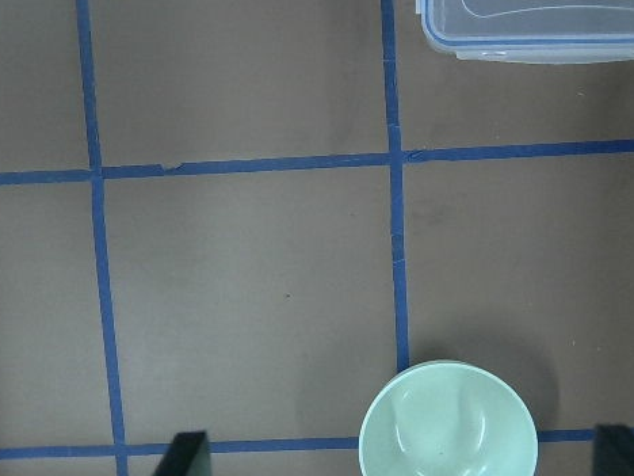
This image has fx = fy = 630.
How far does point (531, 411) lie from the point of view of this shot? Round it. Approximately 0.52 meters.
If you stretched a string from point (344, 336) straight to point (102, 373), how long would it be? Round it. Approximately 0.21 meters.
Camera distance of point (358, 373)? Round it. Approximately 0.53 meters.
